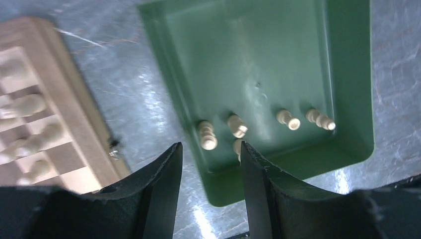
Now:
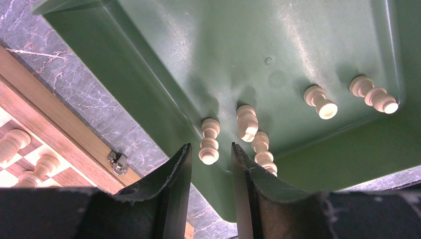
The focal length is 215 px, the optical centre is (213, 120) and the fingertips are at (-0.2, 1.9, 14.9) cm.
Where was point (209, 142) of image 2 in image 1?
[209, 133]
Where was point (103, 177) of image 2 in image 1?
[98, 158]
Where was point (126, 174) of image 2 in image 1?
[119, 160]
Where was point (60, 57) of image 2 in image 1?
[101, 46]
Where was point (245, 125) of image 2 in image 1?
[237, 125]
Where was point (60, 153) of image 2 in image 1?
[68, 125]
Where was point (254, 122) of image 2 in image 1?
[244, 124]
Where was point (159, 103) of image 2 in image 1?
[170, 102]
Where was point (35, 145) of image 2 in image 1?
[47, 114]
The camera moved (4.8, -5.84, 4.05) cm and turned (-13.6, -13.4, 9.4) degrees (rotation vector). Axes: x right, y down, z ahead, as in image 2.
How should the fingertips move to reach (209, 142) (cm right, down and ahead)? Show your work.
In image 1: (209, 133)
Lens distortion: small
Corrected for the turn = (209, 133) rotated by (13.6, 13.4, -9.4) degrees = (258, 77)
Shift in y = 77 - 142 = -65 px
Pixels from centre = 77 - 120 = -43 px
Depth = (focal length · move down - pixels from centre · move ahead) / shift = (215 · (-5.84) - (-43) · 4.05) / (-65) = (-1255.6 - (-174.15)) / (-65) = -1081.45 / (-65) = 16.6 cm
Right of the camera = (x - centre x) · depth / focal length = (209 - 213) · 16.6 / 215 = -0.3 cm
Down from the camera = (y - centre y) · depth / focal length = (142 - 120) · 16.6 / 215 = 1.7 cm
From the fingertips = (right, down, depth) - fingertips = (-0.3, 1.7, 16.6) - (-0.2, 1.9, 14.9) = (-0.1, -0.2, 1.7) cm
Between the fingers? maybe
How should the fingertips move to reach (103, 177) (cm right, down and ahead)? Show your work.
In image 1: (98, 158)
Lens distortion: small
Corrected for the turn = (98, 158) rotated by (13.6, 13.4, -9.4) degrees = (161, 118)
Shift in y = 118 - 177 = -59 px
Pixels from centre = 118 - 120 = -2 px
Depth = (focal length · move down - pixels from centre · move ahead) / shift = (215 · (-5.84) - (-2) · 4.05) / (-59) = (-1255.6 - (-8.1)) / (-59) = -1247.5 / (-59) = 21.1 cm
Right of the camera ≈ -10.9 cm
Down from the camera ≈ 5.7 cm
From the fingertips = (right, down, depth) - fingertips = (-10.9, 5.7, 21.1) - (-0.2, 1.9, 14.9) = (-10.7, 3.8, 6.2) cm
Between the fingers? no
